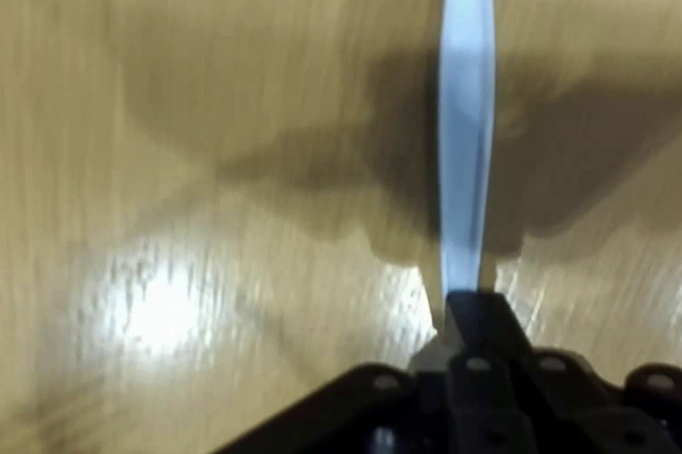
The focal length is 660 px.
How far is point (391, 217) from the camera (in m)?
0.161
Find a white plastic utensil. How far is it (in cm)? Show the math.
Position in the image: (467, 119)
Edges: (437, 120), (494, 120)
Span in pixels = 494 − 437 = 57 px
Physical span ≈ 1.3 cm
Distance = focal length × physical span / span in pixels = 660 × 1.3 / 57 = 15.1 cm
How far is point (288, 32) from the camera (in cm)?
14.1
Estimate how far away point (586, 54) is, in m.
0.145
